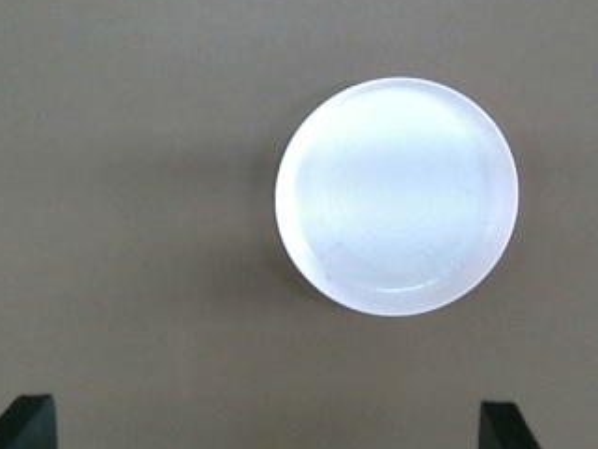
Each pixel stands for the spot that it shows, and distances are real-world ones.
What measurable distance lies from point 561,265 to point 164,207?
0.32 m

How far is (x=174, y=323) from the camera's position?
0.59 meters

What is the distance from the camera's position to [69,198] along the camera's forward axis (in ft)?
1.85

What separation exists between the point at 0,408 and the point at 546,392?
0.45 meters

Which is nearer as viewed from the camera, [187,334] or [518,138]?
[518,138]

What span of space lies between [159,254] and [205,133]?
10.3 centimetres

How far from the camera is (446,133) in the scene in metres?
0.55

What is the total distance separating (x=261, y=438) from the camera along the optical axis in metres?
0.61

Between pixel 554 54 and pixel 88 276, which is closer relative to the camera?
pixel 554 54

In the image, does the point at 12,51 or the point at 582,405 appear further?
the point at 582,405

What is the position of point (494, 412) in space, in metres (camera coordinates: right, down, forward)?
(0.040, 0.038, 0.148)

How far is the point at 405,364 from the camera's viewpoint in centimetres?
60.0

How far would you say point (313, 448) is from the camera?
61.8 centimetres

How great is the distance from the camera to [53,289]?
1.912 feet

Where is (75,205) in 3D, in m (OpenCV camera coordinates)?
(-0.173, -0.015, 0.566)

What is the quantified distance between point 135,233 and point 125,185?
0.128 ft

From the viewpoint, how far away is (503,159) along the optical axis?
1.775 feet

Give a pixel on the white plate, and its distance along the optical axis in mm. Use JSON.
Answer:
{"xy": [399, 196], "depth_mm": 563}
